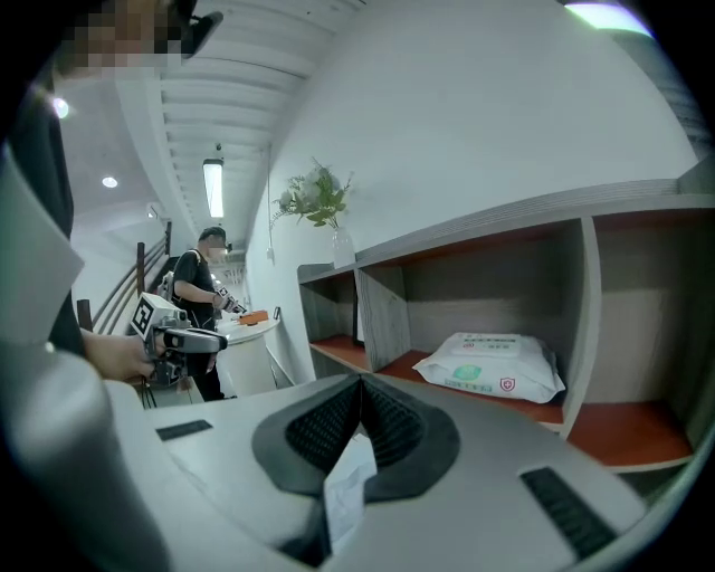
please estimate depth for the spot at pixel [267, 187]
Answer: Roughly 1.445m.
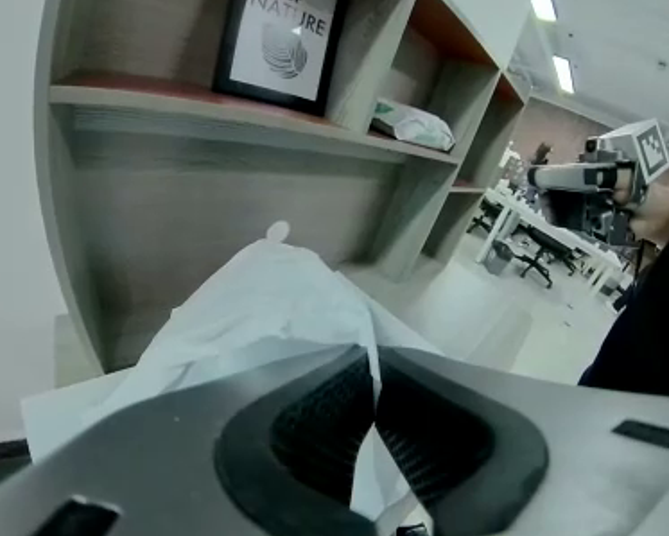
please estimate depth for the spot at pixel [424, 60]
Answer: Roughly 0.426m.
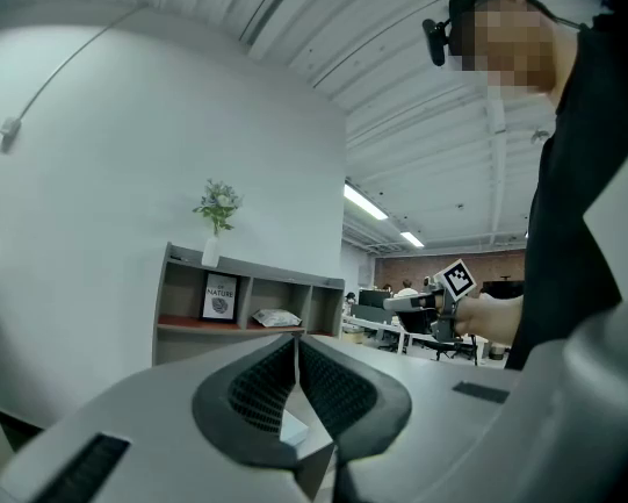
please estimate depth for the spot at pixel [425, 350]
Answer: Roughly 2.868m.
